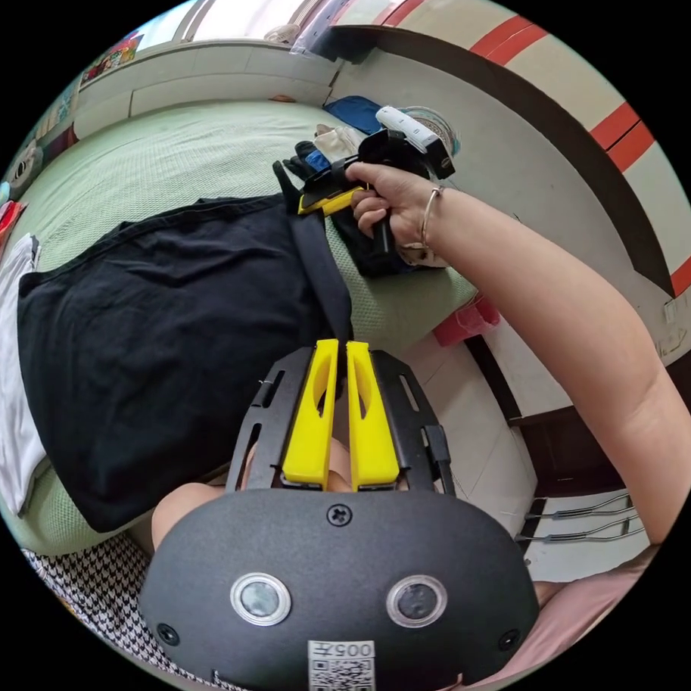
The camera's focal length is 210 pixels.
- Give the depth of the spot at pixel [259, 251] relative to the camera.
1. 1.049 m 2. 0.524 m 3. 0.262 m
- 3.
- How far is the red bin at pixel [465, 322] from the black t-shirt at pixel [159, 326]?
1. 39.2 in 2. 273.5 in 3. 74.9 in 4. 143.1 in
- 1.
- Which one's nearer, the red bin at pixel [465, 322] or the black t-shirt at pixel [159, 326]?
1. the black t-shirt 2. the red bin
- 1.
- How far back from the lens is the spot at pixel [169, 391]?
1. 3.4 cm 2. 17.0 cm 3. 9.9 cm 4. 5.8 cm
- 2.
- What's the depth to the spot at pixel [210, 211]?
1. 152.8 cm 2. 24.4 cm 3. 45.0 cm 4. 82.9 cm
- 2.
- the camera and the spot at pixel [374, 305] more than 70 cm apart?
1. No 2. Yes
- 1.
